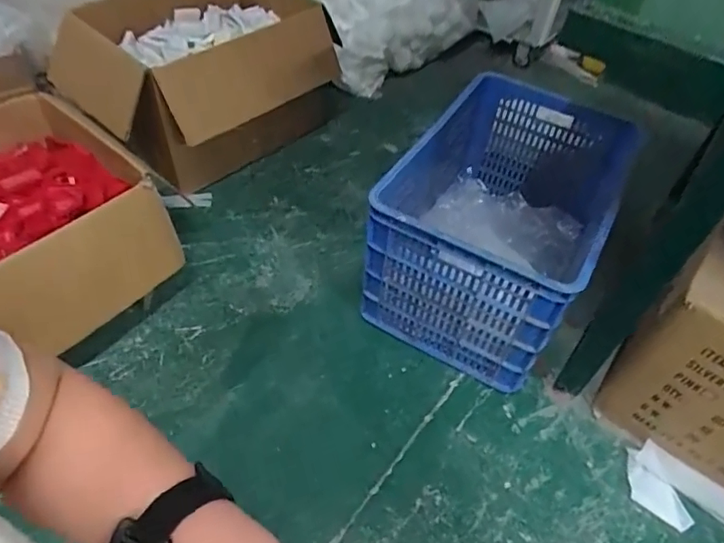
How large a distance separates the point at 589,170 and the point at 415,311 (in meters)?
0.702

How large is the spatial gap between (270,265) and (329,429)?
493mm

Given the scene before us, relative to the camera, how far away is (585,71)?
2.013 metres

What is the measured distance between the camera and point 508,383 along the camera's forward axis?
3.857 ft

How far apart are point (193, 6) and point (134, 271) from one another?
40.76 inches

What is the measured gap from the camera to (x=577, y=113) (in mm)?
1395

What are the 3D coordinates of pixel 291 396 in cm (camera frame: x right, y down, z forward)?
(-14.2, 25.2, 106.7)

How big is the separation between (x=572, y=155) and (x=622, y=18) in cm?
88.5

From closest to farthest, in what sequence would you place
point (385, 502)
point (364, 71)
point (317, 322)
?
1. point (385, 502)
2. point (317, 322)
3. point (364, 71)

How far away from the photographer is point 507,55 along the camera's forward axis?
2.201 meters

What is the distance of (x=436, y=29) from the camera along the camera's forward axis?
2022 mm

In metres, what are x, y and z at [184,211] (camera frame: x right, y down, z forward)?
(-0.510, -0.172, 1.520)

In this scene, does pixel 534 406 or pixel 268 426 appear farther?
pixel 534 406

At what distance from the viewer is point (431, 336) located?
3.909 ft

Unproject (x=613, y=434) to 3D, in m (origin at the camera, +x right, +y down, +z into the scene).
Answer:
(0.531, 0.345, 1.121)

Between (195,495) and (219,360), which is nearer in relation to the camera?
(195,495)

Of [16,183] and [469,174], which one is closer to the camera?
[16,183]

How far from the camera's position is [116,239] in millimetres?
1027

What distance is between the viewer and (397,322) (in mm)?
1221

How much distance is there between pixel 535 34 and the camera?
211.3cm

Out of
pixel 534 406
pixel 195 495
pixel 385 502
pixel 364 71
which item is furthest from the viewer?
pixel 364 71

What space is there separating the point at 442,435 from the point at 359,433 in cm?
17.3

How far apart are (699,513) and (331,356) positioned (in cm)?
83.4
